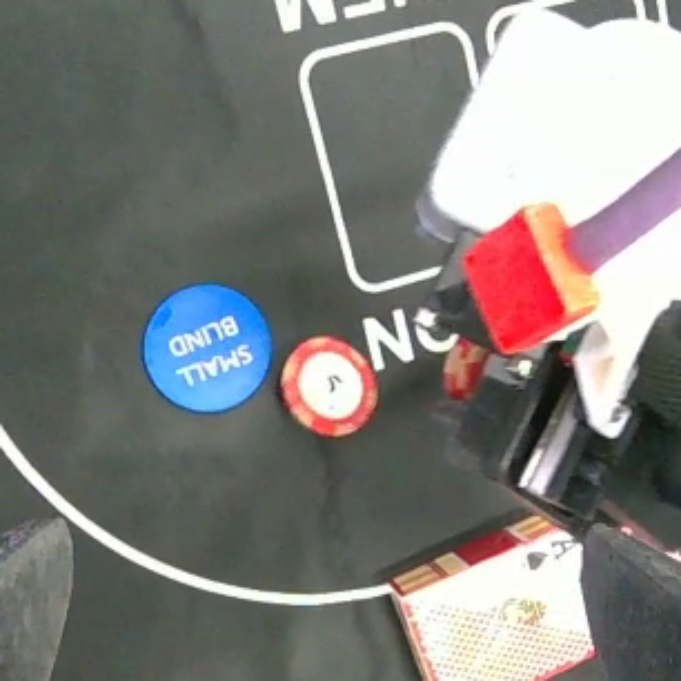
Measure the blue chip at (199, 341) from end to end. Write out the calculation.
Real span ≈ 4.9 cm
Endpoints: (161, 303), (253, 394)
Span in pixels = √((253 − 161)² + (394 − 303)²) = 129 px
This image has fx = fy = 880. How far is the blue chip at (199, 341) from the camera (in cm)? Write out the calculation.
Depth = focal length × real span ÷ span in pixels = 880 × 4.9 ÷ 129 = 33.4 cm
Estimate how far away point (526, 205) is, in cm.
13.3
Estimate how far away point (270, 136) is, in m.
0.33
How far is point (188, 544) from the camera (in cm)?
35.3
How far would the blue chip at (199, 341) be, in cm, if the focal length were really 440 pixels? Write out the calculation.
Depth = focal length × real span ÷ span in pixels = 440 × 4.9 ÷ 129 = 16.7 cm
